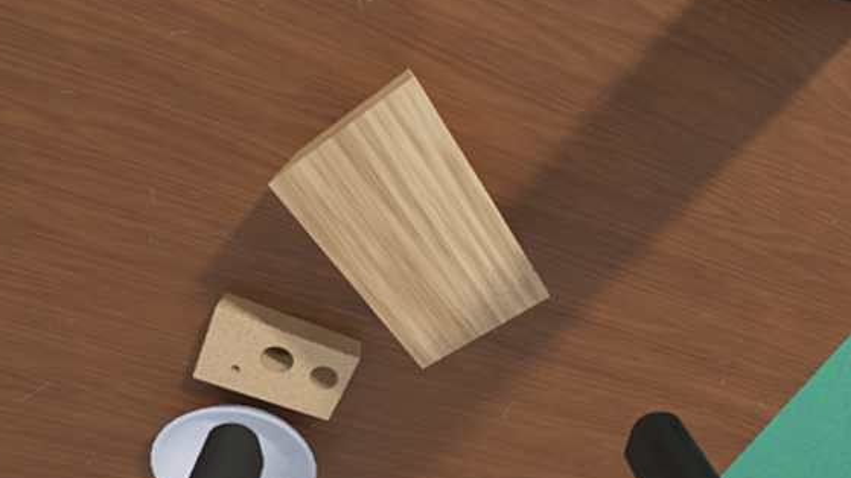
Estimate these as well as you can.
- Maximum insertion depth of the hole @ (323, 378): 1.5 cm
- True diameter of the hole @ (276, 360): 2.0 cm
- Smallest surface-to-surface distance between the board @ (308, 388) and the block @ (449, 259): 4.4 cm
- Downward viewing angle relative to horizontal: 68 degrees
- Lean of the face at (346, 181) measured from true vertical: 90 degrees
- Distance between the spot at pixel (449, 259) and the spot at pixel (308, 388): 14.1 cm
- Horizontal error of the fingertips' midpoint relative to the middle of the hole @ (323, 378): 10.6 cm
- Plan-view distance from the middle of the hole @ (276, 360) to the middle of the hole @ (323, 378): 3.0 cm
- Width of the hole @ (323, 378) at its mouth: 1.8 cm
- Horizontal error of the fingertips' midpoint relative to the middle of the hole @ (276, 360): 11.3 cm
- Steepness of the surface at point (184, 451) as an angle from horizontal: 38 degrees
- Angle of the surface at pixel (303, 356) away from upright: 90 degrees
